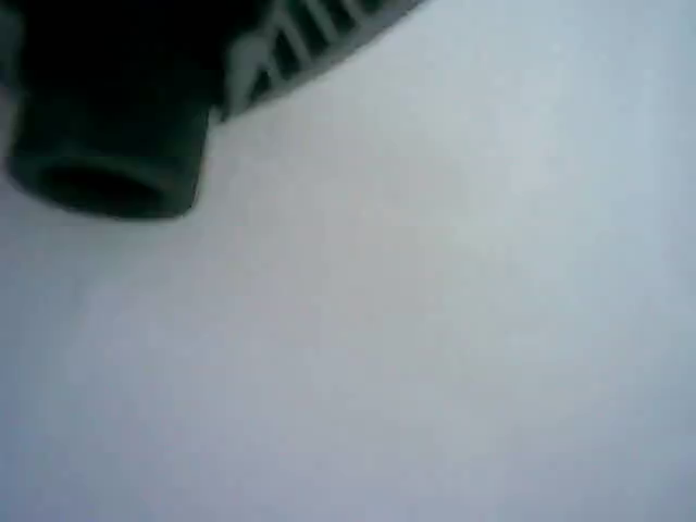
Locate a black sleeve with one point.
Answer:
[108,131]

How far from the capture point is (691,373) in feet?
0.421
